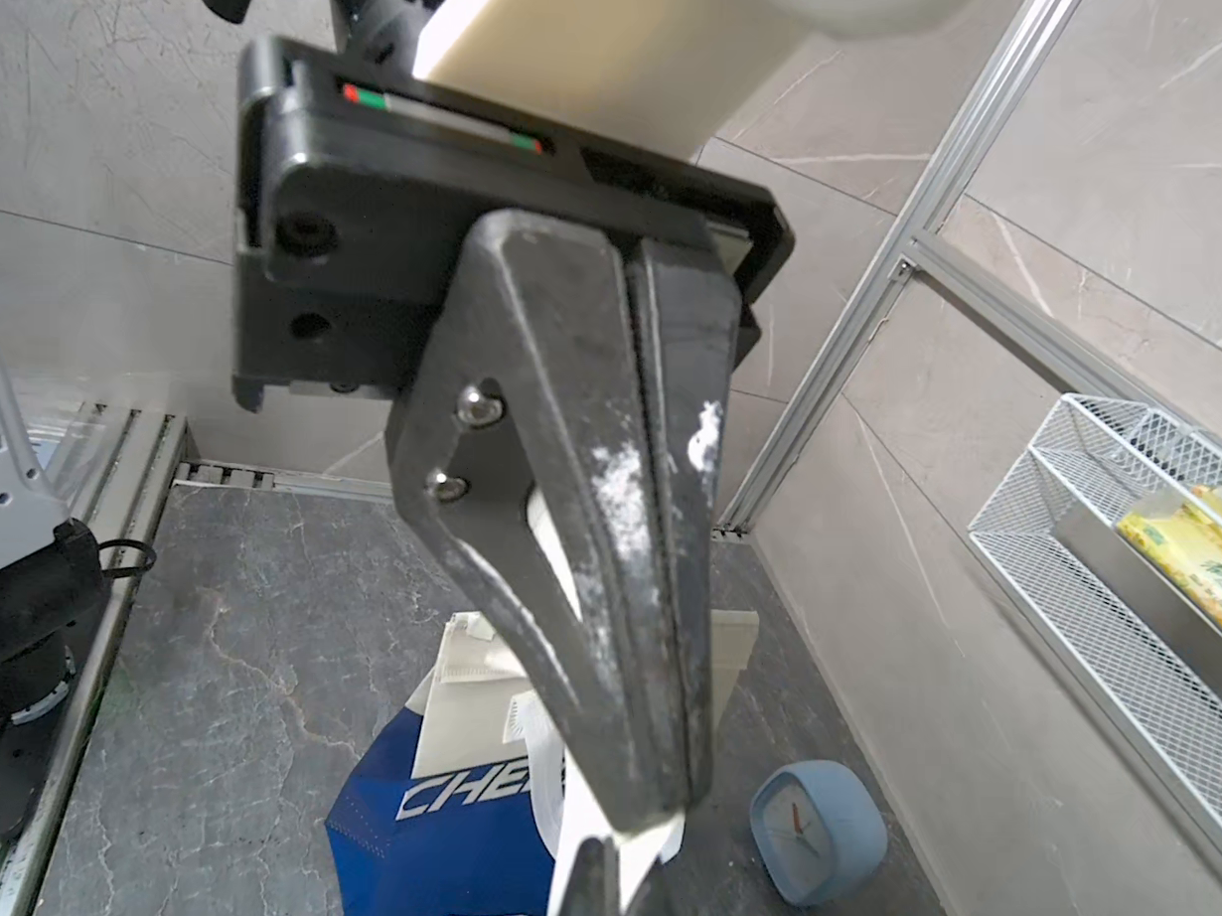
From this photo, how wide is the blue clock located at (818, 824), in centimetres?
approx. 10.6 cm
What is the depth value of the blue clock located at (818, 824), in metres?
approx. 0.541 m
